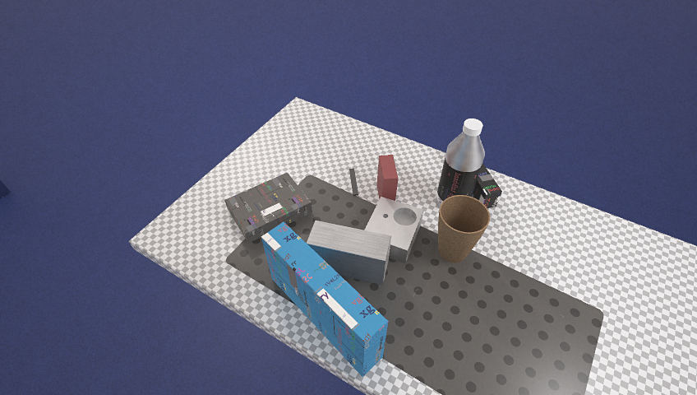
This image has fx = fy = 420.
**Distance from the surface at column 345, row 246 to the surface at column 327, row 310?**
131 mm

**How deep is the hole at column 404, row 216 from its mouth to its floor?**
16 mm

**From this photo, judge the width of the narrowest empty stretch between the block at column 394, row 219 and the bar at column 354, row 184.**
57 mm

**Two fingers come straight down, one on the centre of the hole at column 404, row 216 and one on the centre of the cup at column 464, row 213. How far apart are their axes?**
97 mm

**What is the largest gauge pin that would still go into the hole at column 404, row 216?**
42 mm

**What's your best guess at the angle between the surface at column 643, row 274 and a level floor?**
0°

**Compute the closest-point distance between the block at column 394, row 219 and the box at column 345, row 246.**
6 mm

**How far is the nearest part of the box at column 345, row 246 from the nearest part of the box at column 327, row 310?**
17 mm

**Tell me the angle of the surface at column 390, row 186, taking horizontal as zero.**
90°

